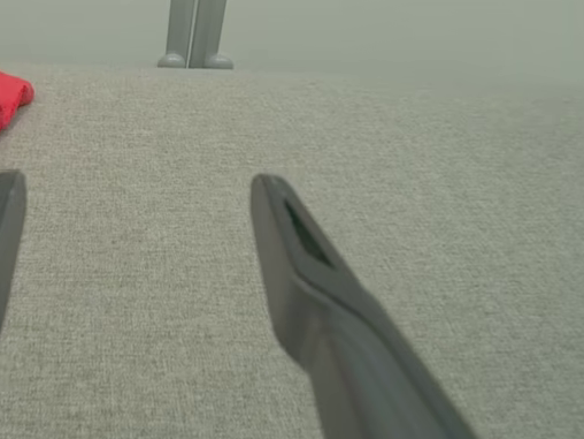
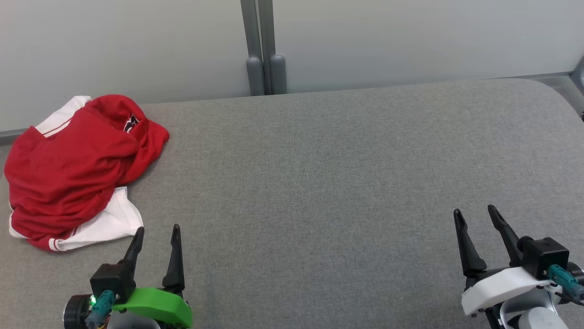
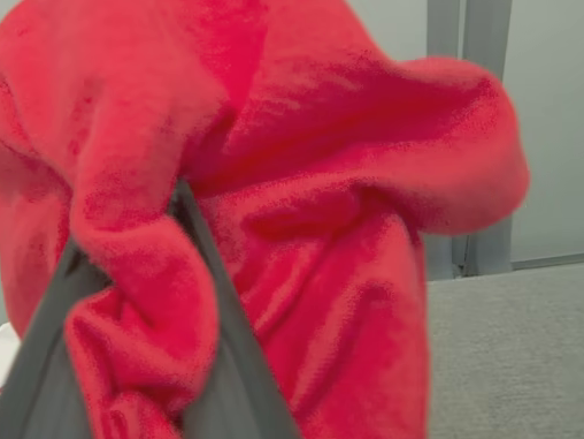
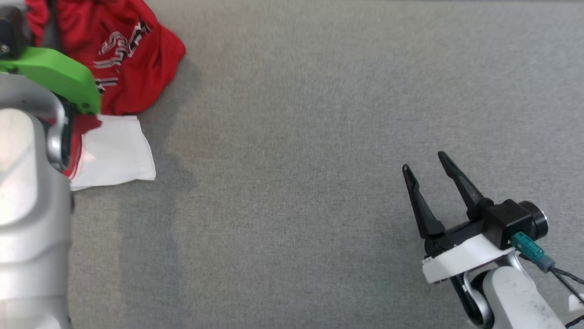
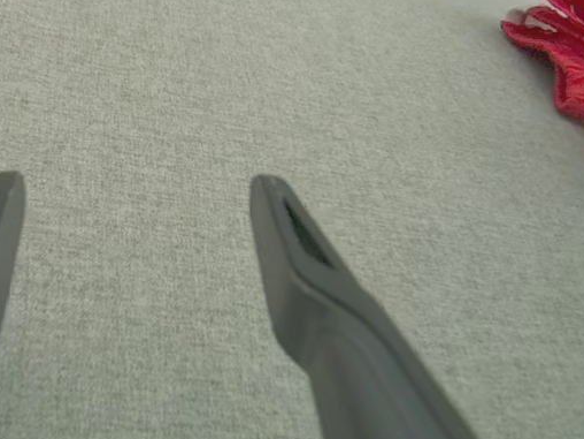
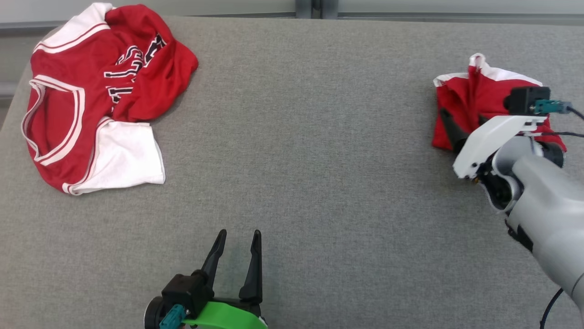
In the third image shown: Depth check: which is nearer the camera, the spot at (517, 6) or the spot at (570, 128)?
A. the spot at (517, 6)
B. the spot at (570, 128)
A.

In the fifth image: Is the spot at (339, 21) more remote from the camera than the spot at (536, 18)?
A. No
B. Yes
A.

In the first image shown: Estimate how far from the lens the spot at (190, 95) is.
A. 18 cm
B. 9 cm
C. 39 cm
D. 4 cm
C.

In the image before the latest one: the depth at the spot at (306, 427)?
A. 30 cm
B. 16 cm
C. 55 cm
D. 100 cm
B.

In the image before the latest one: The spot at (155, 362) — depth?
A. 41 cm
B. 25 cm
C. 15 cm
C.

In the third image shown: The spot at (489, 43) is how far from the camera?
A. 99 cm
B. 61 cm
B.

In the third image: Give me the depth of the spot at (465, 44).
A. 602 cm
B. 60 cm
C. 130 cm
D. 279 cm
B.

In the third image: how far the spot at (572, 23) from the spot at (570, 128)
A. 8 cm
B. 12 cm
B.

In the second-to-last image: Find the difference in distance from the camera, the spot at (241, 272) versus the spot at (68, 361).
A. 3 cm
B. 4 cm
B.

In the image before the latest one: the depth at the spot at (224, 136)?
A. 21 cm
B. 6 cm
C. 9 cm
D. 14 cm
A.

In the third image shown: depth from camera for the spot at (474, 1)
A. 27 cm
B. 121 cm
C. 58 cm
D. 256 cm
C.

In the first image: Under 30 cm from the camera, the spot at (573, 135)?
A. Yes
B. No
B.

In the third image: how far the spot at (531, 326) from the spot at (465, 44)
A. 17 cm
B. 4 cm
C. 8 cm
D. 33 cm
D.

